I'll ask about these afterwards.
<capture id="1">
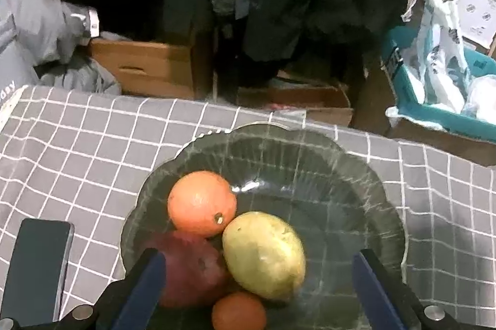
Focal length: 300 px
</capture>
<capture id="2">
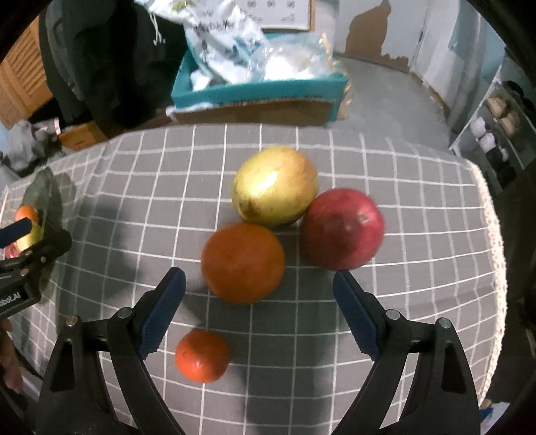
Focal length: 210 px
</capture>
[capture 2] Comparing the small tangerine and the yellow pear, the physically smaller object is the small tangerine.
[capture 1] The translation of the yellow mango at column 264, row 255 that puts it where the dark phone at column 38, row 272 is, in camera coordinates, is 233 millimeters to the left, 41 millimeters down and 15 millimeters forward.
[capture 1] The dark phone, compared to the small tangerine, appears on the left side in the image.
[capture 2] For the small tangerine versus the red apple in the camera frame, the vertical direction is down.
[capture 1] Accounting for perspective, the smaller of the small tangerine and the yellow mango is the small tangerine.
